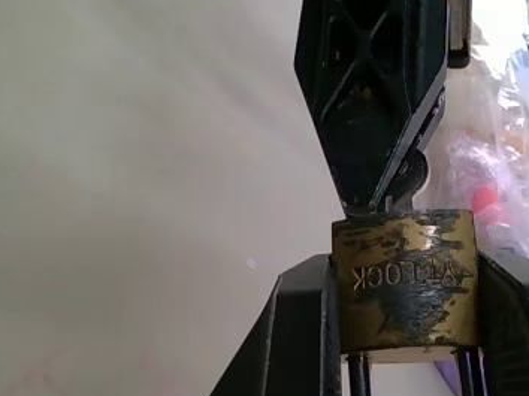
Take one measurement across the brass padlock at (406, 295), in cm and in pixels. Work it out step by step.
True size ~ 2.1 cm
Edge pixels: (400, 214), (411, 347)
Apparent size = sqrt((411 - 400)**2 + (347 - 214)**2) = 133 px
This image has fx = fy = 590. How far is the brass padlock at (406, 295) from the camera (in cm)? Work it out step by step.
Depth = focal length * true size / apparent size = 590 * 2.1 / 133 = 9.3 cm
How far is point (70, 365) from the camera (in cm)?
18.3
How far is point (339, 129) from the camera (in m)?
0.10
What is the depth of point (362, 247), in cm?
9.4
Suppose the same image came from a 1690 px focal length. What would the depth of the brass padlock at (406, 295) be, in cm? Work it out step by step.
Depth = focal length * true size / apparent size = 1690 * 2.1 / 133 = 26.7 cm
